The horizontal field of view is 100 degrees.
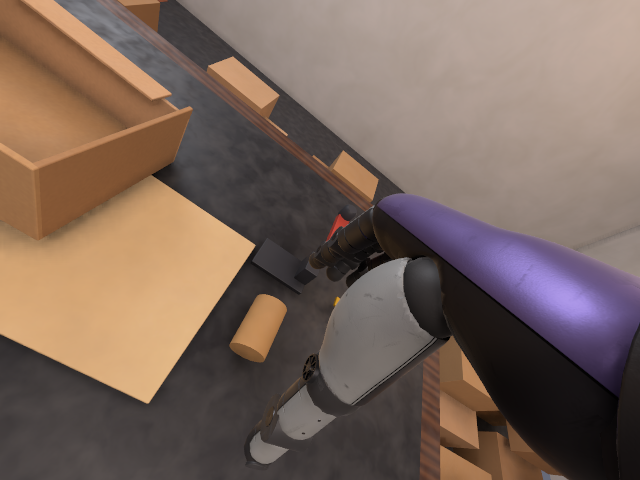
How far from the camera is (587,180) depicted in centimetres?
214.4

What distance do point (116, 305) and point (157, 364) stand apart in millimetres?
101

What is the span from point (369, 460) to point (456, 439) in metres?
1.179

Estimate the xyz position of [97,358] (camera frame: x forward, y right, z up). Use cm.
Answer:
(33.6, -28.1, -15.0)

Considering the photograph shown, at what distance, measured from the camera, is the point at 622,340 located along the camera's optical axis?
0.212ft

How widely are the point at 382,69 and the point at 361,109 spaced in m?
0.332

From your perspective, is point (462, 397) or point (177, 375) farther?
point (462, 397)

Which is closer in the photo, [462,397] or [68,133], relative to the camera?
[68,133]

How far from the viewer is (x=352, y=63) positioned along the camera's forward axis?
6.854ft

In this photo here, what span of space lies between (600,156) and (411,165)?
135.4 centimetres

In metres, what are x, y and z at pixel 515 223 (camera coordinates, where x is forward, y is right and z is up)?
(2.573, 1.891, 0.160)

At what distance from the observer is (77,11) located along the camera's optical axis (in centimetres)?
60.0

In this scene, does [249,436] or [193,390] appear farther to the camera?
[193,390]

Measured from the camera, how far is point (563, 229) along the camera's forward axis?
2471mm

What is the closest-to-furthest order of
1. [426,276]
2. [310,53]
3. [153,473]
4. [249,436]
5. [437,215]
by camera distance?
[426,276] → [437,215] → [249,436] → [153,473] → [310,53]

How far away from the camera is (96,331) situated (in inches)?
13.71

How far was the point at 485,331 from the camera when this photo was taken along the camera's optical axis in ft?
0.290

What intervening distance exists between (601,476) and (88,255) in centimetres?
51.6

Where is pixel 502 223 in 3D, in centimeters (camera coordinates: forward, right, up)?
(261.3, 179.3, 16.2)

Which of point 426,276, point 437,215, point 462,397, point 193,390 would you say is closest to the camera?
point 426,276

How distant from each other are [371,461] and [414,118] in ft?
7.713

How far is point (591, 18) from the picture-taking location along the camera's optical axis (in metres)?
1.573

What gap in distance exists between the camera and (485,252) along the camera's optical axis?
0.102 metres
